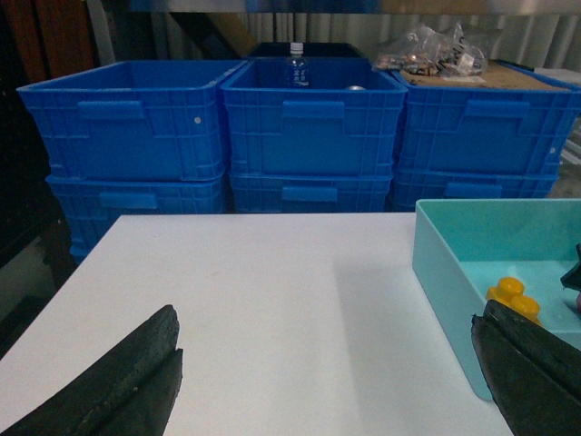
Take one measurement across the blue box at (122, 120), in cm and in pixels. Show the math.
Physical size ≈ 30.9 cm
Edges: (34, 120), (226, 120)
Apparent size = 226 - 34 = 192 px
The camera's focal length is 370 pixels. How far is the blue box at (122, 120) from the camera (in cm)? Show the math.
Distance = focal length · physical size / apparent size = 370 · 30.9 / 192 = 59.5 cm
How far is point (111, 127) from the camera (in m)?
0.592
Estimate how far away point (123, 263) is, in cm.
53.1
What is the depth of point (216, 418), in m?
0.329
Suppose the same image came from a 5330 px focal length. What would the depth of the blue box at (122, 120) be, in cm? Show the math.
Distance = focal length · physical size / apparent size = 5330 · 30.9 / 192 = 857.8 cm
